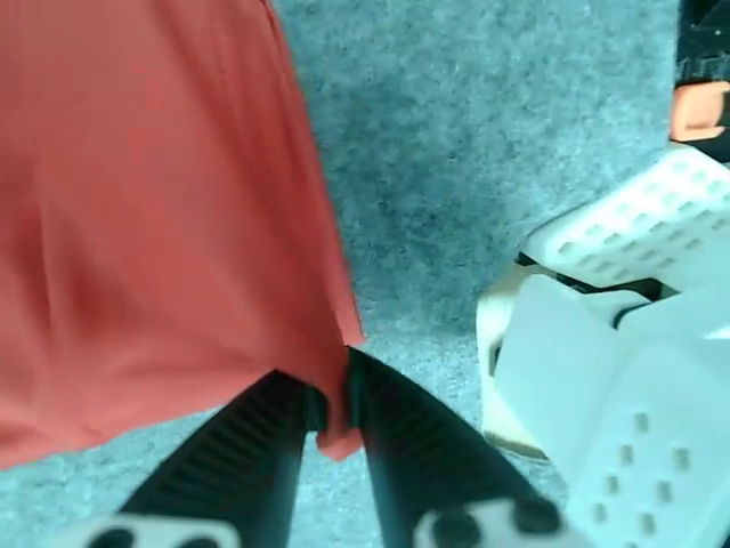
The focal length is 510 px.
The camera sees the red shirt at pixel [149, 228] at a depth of 13.6 centimeters.
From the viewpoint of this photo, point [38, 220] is 13.2 centimeters away.
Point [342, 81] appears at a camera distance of 14.5 centimeters.
